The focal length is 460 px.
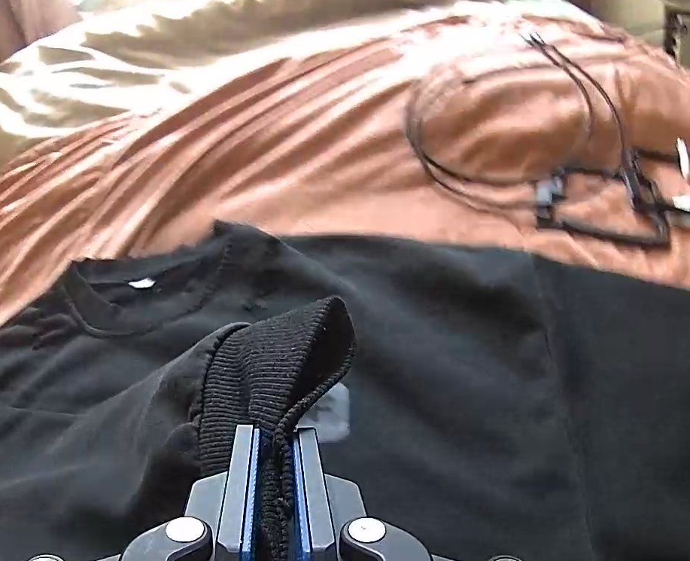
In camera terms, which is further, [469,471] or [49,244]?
[49,244]

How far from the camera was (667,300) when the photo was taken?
0.269 meters

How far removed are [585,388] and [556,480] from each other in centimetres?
6.1

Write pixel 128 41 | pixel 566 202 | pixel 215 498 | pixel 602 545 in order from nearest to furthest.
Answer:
pixel 215 498 < pixel 602 545 < pixel 566 202 < pixel 128 41

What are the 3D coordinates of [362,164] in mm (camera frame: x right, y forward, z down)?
(19, 467, -116)

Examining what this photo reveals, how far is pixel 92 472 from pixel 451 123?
1.473 ft

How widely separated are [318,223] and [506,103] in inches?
9.61

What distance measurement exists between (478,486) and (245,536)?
17.2 centimetres

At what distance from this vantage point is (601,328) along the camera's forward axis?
10.54 inches

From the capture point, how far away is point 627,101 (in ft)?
1.410

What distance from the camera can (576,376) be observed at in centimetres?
24.8

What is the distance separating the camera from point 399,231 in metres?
0.396

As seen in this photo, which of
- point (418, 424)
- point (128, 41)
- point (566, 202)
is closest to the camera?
point (418, 424)

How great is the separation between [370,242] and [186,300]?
16.0 cm

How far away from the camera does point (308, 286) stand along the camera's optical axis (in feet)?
1.196

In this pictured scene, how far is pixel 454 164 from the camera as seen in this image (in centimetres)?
44.7

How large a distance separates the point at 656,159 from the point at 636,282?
0.195 metres

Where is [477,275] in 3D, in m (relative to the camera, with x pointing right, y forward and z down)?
(0.093, 0.324, -0.004)

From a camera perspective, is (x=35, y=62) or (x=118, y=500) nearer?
(x=118, y=500)

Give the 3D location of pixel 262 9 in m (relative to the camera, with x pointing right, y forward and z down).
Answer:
(-0.140, 0.819, -0.537)

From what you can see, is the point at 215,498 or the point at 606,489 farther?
the point at 606,489

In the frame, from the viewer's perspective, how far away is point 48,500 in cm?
24.6

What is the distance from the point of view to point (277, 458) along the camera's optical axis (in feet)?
0.365
